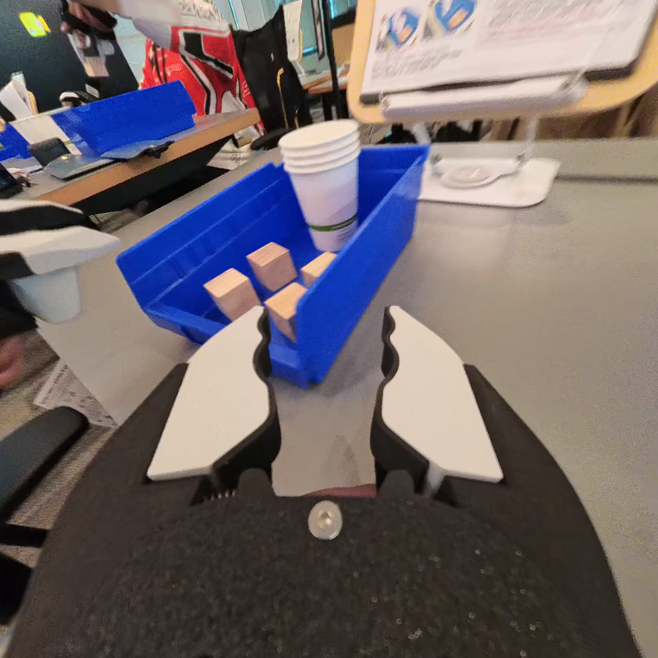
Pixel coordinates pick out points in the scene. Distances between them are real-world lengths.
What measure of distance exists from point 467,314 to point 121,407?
345 millimetres

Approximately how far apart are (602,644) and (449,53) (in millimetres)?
469

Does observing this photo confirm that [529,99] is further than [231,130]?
No

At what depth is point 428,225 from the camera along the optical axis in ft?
1.282

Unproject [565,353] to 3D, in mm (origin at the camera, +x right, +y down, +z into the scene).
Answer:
(188, 20, 219)

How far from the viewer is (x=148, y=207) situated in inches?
29.04

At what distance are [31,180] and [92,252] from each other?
0.824 m

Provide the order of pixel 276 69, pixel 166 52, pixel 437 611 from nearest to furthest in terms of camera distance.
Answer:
1. pixel 437 611
2. pixel 166 52
3. pixel 276 69

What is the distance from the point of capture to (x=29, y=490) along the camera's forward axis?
0.901ft

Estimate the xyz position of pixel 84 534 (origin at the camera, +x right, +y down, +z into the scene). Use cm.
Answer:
(-4.5, 3.8, 5.1)

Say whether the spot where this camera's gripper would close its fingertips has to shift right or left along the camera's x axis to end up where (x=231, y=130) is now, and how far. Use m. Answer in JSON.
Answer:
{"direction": "left", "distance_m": 0.275}

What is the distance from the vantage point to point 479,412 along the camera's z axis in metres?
0.074

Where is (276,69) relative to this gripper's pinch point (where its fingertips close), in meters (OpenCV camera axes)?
(-0.243, -1.203, 1.146)

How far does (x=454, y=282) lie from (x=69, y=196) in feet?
2.432

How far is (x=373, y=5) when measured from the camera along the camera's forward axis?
1.171 feet

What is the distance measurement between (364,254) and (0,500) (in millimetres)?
408

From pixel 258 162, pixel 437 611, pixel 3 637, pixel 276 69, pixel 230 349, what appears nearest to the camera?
pixel 437 611

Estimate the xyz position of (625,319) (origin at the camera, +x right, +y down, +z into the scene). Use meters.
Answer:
(0.247, -0.008, 0.230)

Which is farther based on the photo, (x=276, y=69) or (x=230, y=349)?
(x=276, y=69)

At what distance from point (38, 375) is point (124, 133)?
1.510 metres

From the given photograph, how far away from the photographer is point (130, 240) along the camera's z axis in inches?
21.88

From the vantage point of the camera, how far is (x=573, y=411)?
189mm

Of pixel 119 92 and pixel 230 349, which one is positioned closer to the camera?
pixel 230 349

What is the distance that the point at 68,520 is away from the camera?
5.2cm

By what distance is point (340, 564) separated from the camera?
0.144 feet

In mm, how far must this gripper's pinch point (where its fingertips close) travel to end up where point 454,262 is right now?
244

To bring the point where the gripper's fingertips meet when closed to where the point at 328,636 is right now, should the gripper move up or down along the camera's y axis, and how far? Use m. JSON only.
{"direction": "down", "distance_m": 0.051}
